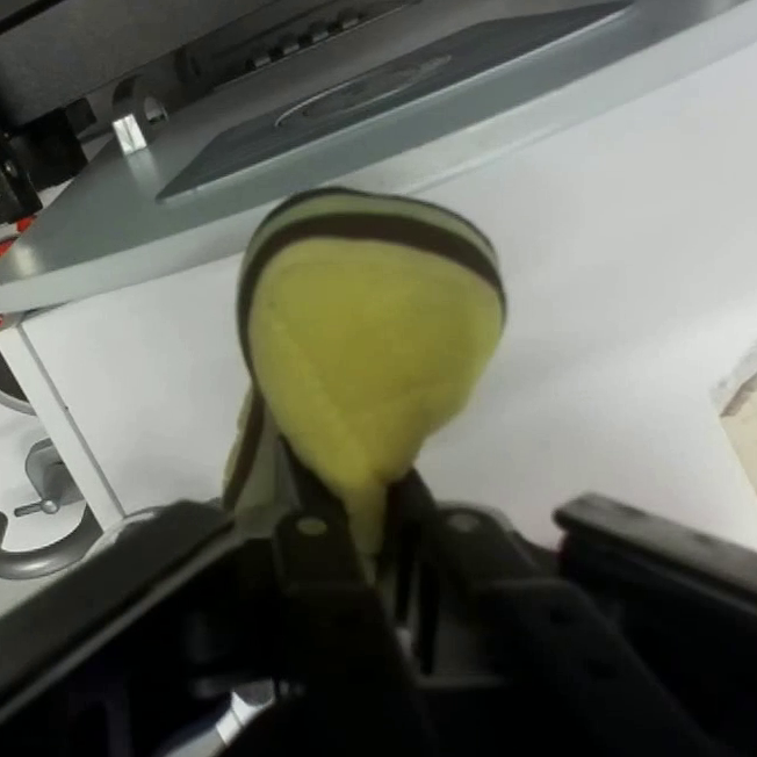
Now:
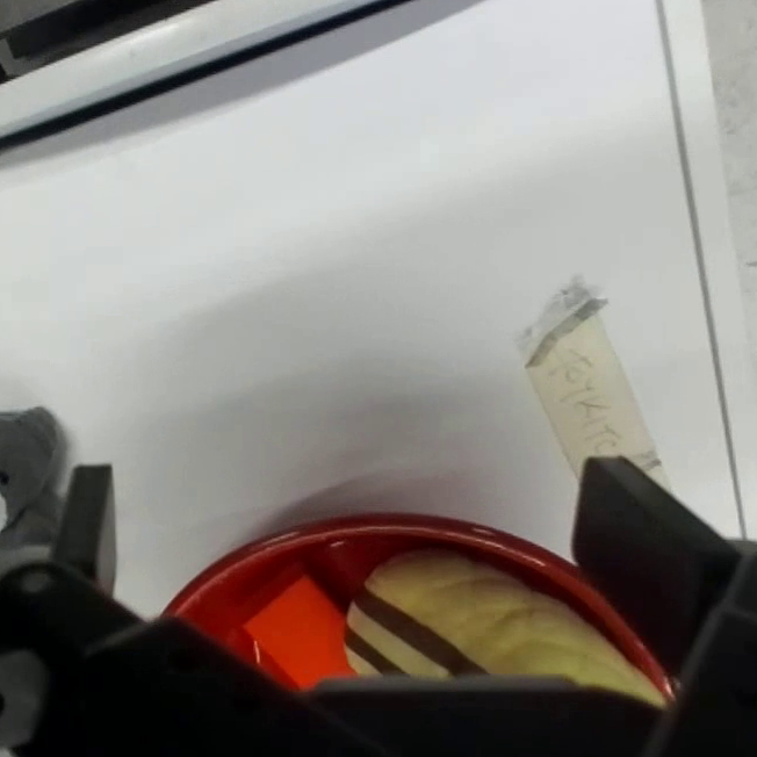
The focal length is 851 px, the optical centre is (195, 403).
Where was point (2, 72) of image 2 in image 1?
[70, 117]
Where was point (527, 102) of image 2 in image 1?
[729, 165]
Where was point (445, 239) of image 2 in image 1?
[639, 303]
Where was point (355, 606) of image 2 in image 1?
hidden
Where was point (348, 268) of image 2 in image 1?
[539, 339]
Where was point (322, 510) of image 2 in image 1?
hidden
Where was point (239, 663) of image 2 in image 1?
on the gripper
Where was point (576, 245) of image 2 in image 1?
out of view
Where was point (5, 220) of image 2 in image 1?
[179, 321]
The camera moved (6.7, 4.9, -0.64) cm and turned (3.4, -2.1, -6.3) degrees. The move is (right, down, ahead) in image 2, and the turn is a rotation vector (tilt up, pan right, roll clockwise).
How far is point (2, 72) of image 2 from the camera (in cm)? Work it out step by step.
Match in image 1: (70, 117)
Lens distortion: small
Without the rotation = (70, 117) rotated by (-3.4, 2.1, 6.3) degrees = (132, 163)
Parallax in x = 132 - 2 = 130 px
Pixels from centre = 132 - 195 = -63 px
Depth = (focal length × move right - pixels from centre × move ahead) / parallax = (851 × 6.7 - (-63) × (-0.64)) / 130 = (5701.7 - 40.32) / 130 = 5661.38 / 130 = 43.5 cm
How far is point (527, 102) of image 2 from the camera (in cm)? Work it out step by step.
Match in image 1: (729, 165)
Lens distortion: small
Without the rotation = (729, 165) rotated by (-3.4, 2.1, 6.3) degrees = (787, 275)
Parallax in x = 787 - 527 = 260 px
Pixels from centre = 787 - 195 = 592 px
Depth = (focal length × move right - pixels from centre × move ahead) / parallax = (851 × 6.7 - 592 × (-0.64)) / 260 = (5701.7 - (-378.88)) / 260 = 6080.58 / 260 = 23.4 cm
